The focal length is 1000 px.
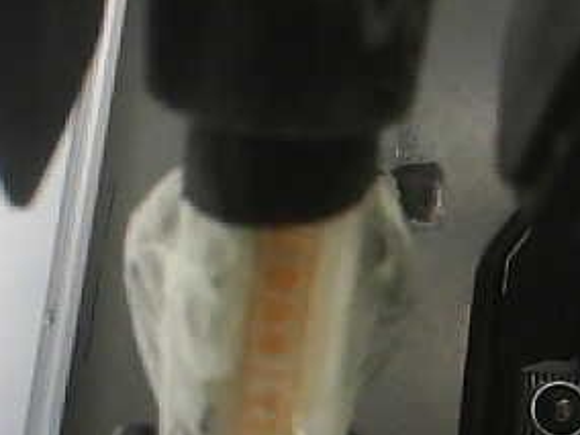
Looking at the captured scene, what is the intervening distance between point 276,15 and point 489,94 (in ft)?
3.538

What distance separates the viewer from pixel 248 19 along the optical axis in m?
0.069

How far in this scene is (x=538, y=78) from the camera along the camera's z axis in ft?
0.226

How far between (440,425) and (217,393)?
1000 mm

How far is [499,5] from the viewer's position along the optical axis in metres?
1.138

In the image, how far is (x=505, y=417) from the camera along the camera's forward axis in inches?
36.96

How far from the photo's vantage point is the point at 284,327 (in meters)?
0.082

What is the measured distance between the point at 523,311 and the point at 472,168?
20.6 cm

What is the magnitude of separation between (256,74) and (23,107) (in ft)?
0.054

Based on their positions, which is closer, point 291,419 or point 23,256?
point 291,419

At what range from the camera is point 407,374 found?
1.063 metres

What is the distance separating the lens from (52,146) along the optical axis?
0.075m

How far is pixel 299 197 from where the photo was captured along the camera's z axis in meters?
0.076

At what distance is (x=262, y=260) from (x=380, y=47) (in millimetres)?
19

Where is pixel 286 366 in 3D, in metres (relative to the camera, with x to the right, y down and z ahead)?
(0.000, 0.012, 0.083)

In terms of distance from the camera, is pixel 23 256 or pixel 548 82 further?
pixel 23 256

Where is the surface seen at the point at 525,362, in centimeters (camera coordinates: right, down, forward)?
(21.8, 13.5, 93.3)

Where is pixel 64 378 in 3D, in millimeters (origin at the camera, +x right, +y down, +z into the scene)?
(-95, 68, 414)

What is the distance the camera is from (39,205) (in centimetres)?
40.5
